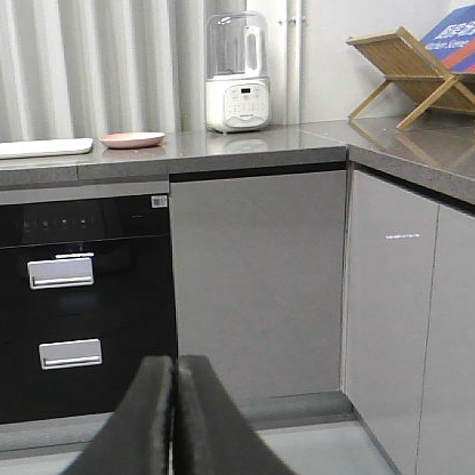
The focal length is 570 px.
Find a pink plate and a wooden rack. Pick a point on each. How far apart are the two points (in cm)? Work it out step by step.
Pink plate: at (138, 139), depth ≈ 161.2 cm
Wooden rack: at (408, 65), depth ≈ 169.6 cm
Offset across the image ≈ 83.0 cm
Depth offset = 169.6 − 161.2 = 8.4 cm
Total distance = √(offset across the image² + depth offset²) = √(83.0² + 8.4²) = 83.4 cm
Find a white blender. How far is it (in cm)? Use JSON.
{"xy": [238, 80], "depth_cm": 179.8}
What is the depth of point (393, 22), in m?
1.968
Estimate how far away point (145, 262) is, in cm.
151.0
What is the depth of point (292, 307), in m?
1.590
